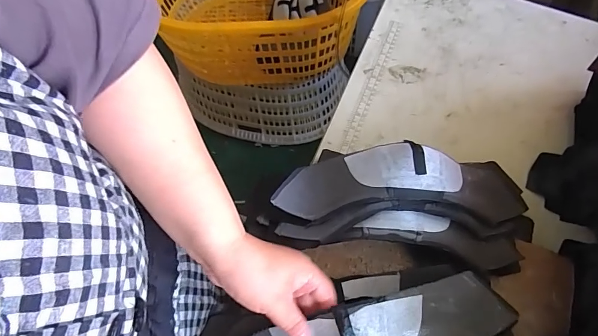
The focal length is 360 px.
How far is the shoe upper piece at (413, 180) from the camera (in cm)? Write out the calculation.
Opposite edges: (271, 196), (527, 206)
Real size ≈ 31.1 cm
Size in pixels = √((527 - 271)² + (206 - 196)²) = 256 px
Distance = focal length · real size / size in pixels = 360 · 31.1 / 256 = 43.7 cm
